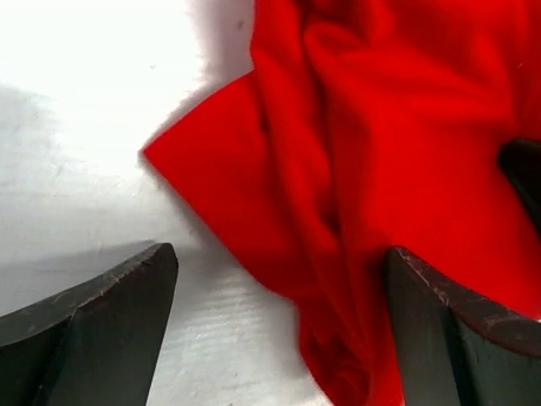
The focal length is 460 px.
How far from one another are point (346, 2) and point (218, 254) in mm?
92

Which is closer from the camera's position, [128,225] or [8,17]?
[8,17]

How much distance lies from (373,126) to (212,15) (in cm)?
6.5

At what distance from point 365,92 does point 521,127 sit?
9.8 centimetres

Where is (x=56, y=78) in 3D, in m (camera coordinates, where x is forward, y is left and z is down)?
(0.133, 0.060, -0.035)

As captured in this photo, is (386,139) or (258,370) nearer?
(386,139)

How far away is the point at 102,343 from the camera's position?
100 mm

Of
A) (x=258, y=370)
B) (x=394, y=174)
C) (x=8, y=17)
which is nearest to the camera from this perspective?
(x=8, y=17)

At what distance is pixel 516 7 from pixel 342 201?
0.090m

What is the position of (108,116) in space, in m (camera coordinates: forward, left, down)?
(0.141, 0.049, -0.026)

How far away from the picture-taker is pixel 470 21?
0.471 feet

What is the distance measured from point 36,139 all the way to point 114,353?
0.066 metres

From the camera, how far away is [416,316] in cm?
10.8

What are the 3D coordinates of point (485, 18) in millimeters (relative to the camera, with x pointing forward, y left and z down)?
(146, -70, -60)

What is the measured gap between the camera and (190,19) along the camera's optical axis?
0.489ft

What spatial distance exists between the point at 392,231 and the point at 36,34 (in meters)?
0.119

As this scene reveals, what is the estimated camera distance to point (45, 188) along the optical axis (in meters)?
0.135

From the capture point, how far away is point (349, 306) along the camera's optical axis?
15.0 centimetres

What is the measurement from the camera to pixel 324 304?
0.163 metres

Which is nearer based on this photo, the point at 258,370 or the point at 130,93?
the point at 130,93

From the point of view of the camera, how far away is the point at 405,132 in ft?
0.494

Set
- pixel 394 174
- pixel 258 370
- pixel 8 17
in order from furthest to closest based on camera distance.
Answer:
pixel 258 370, pixel 394 174, pixel 8 17

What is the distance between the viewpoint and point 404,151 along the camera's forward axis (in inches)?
5.91
